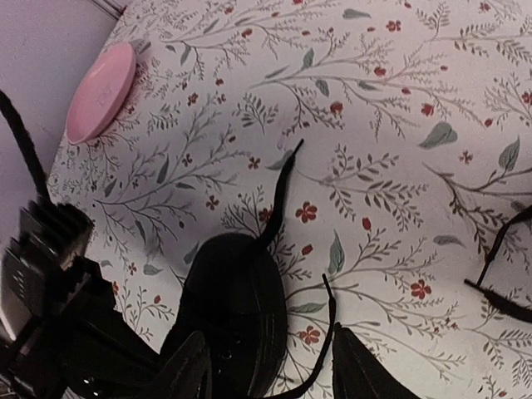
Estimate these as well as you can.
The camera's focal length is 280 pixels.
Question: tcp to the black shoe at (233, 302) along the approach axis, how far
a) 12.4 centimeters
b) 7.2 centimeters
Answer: b

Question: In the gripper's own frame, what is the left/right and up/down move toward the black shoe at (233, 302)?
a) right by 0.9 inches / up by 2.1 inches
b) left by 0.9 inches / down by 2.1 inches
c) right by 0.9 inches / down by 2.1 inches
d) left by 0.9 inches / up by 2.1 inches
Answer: b

